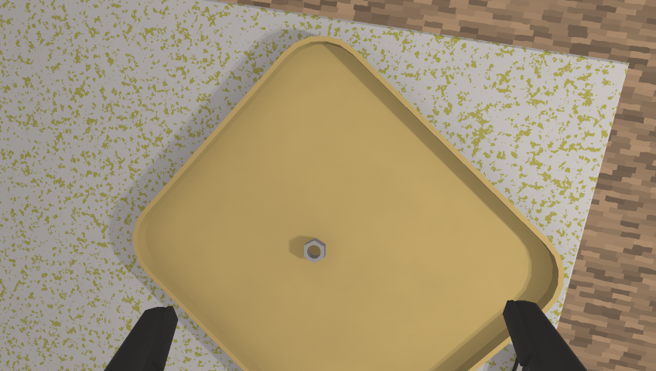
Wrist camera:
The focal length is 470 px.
1. what is the distance from camera to the spot at [572, 297] minus the distance to the nut @ [312, 256]
By about 65.6 cm.
2. Find the real distance, not the image one, between the spot at [572, 297] and the spot at [566, 45].
They're about 54.3 cm apart.
3. Distance of the nut @ [312, 256] relative to the tray @ [374, 217]?
~5.8 cm
4. Could you work out the distance between the spot at [518, 44] and the spot at [68, 117]?
Around 87.8 cm, point to point.
5. Judge whether the tray @ [374, 217] lies more than 20 cm away from the camera. Write 1 for yes and 0 for no.
1
